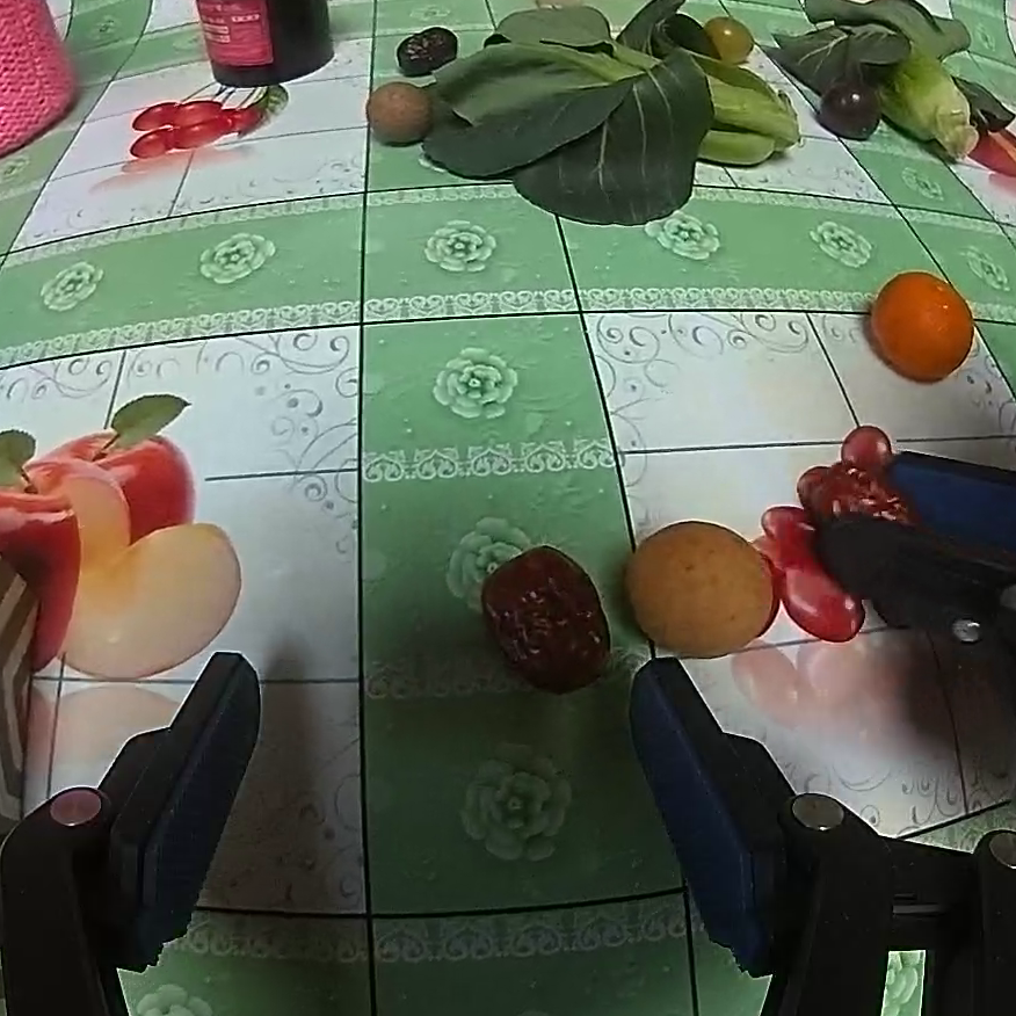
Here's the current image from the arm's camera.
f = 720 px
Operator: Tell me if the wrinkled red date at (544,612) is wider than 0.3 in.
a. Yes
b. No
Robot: a
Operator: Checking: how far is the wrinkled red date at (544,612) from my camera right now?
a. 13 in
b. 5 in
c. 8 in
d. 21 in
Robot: b
